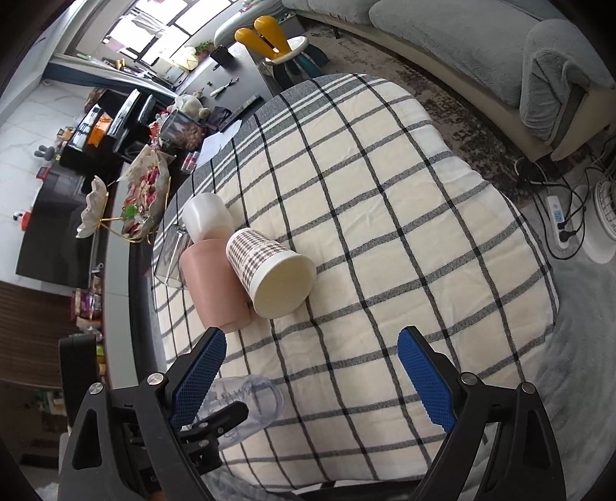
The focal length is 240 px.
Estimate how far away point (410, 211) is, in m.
0.214
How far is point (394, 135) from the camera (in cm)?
23.4
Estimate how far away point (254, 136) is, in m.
0.351
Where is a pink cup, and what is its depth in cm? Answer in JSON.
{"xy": [215, 288], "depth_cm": 25.3}
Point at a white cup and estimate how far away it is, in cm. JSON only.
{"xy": [206, 218], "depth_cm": 28.3}
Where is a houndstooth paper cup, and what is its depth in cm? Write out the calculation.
Position in the image: (277, 277)
Edge pixels: (251, 300), (280, 244)
Size in pixels = sqrt((280 - 251)**2 + (300 - 244)**2) = 63 px
True size ~ 5.9 cm
Depth = focal length * true size / size in pixels = 240 * 5.9 / 63 = 22.5 cm
